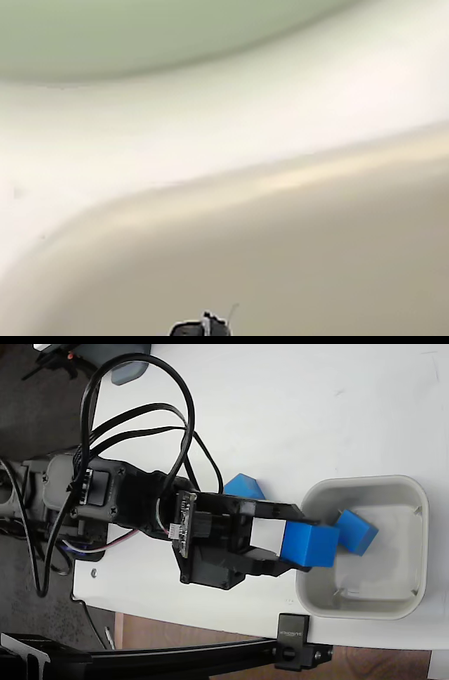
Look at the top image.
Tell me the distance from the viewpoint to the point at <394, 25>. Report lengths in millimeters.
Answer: 398 mm
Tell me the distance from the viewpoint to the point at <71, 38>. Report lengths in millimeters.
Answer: 371 mm
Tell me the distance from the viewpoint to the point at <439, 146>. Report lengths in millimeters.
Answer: 261 mm
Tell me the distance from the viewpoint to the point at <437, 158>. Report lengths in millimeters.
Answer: 261 mm
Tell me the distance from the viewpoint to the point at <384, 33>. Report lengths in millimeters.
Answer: 396 mm
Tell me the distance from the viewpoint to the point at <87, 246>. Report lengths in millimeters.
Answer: 262 mm
